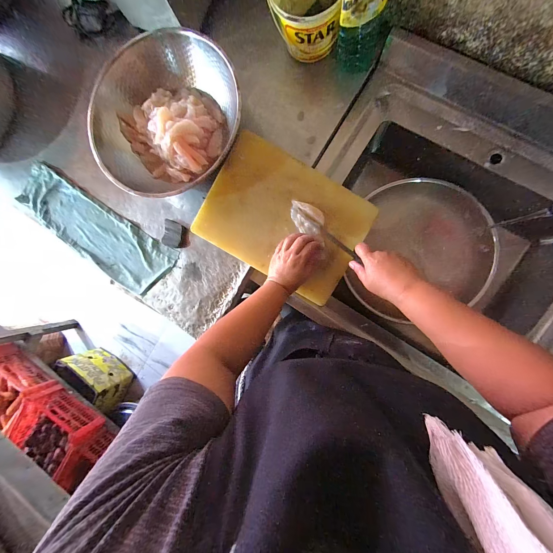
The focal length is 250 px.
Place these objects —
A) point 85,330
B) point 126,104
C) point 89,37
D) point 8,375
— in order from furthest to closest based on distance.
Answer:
point 85,330, point 8,375, point 89,37, point 126,104

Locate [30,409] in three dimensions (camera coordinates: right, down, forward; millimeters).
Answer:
(-1112, 604, 1115)

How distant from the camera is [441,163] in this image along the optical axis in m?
0.62

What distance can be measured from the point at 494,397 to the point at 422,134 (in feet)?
1.76

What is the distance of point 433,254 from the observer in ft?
2.09

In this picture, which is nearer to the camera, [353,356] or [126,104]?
[353,356]

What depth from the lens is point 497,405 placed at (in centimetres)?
31.4

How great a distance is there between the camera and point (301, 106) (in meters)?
0.58

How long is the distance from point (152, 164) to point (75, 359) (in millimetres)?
1357

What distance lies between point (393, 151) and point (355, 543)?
0.78 m

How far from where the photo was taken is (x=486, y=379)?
1.032ft

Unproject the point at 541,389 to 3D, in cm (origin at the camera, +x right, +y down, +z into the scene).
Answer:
(29.2, 12.4, 27.1)

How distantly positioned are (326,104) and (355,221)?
27.9 cm

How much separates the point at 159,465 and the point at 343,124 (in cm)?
66.2

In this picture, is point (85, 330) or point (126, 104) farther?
point (85, 330)

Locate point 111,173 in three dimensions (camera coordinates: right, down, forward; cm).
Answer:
(-38.1, -23.8, 56.8)

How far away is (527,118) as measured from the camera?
19.69 inches

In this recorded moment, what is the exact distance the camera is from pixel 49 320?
1.56 meters

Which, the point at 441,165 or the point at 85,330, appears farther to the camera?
the point at 85,330

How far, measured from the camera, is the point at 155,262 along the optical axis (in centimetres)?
64.5

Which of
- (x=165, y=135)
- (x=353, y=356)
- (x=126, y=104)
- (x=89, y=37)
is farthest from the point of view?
(x=89, y=37)

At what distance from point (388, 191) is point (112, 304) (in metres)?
1.76

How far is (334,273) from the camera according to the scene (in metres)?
0.57
